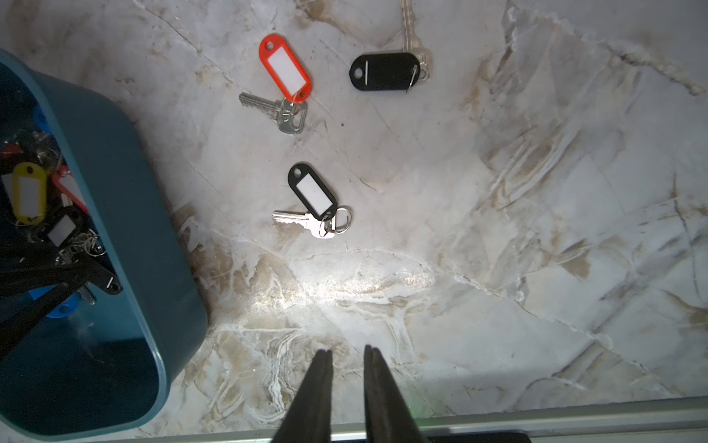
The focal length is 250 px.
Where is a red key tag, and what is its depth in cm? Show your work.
Location: (278, 59)
Opposite edges: (272, 77), (298, 60)
Apparent size = √((298 - 272)² + (77 - 60)²) = 31 px
Actual size ≈ 2.2 cm
Depth = focal length × actual size / apparent size = 250 × 2.2 / 31 = 17.7 cm
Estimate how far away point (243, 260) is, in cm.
21.8
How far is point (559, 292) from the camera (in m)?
0.197
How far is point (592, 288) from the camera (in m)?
0.194
